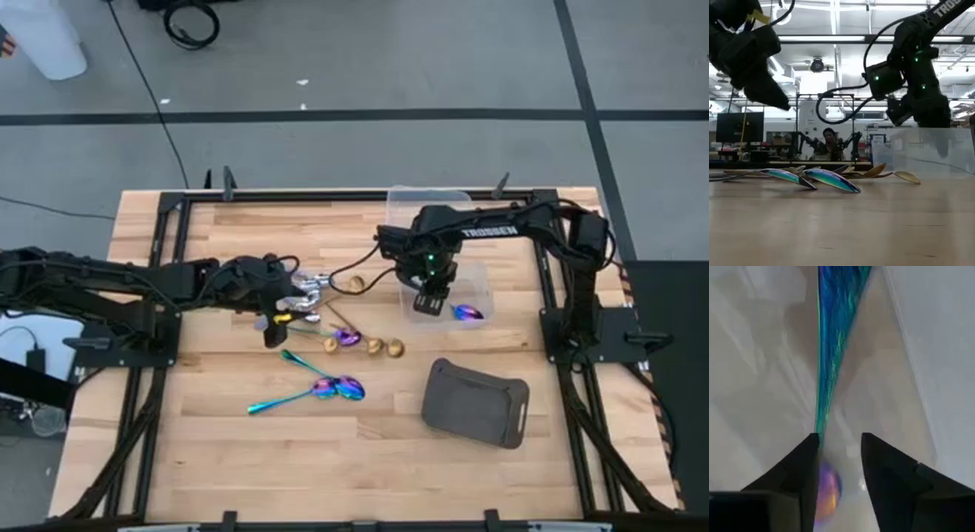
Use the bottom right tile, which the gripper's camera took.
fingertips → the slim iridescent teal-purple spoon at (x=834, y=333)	2 in.
